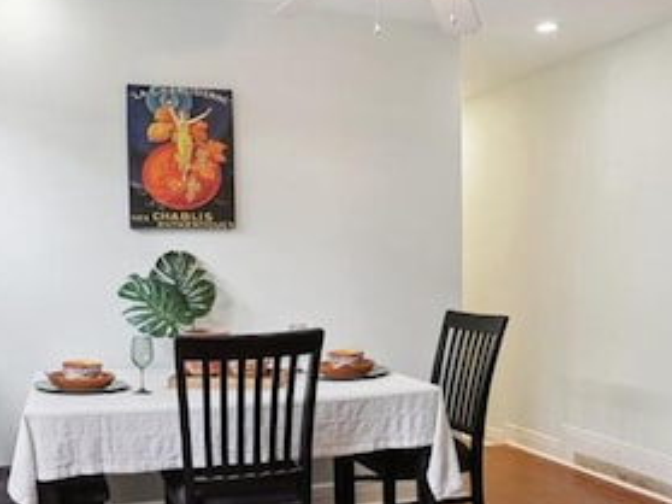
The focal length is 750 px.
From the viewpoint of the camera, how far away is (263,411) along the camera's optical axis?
99.6 inches

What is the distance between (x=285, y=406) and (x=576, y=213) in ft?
9.34

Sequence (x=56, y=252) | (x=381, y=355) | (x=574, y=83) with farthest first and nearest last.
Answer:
(x=574, y=83) > (x=381, y=355) > (x=56, y=252)

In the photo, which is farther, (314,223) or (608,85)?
(608,85)

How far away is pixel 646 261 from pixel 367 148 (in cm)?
168

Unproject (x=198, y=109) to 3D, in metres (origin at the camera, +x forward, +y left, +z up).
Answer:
(3.52, 0.65, 0.66)

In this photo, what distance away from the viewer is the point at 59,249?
328 cm

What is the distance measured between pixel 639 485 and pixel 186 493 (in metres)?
2.80

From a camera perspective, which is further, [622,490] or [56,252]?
[622,490]

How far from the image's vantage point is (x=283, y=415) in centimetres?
257

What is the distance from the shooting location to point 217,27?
359cm

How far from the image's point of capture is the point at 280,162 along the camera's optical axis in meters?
3.69

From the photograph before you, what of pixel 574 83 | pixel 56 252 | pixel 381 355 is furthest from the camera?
pixel 574 83

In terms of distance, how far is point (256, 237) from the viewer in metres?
3.63

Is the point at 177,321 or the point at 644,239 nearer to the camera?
the point at 177,321

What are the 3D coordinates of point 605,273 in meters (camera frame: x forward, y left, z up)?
(4.48, -1.57, -0.13)

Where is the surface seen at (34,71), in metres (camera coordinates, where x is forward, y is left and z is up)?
(3.27, 1.33, 0.79)

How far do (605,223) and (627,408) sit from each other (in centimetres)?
107

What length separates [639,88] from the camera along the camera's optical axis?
428 cm

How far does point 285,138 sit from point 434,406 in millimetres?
1584

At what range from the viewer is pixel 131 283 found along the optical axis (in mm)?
3338

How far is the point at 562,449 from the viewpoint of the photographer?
4729mm

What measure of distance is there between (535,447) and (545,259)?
1.23m
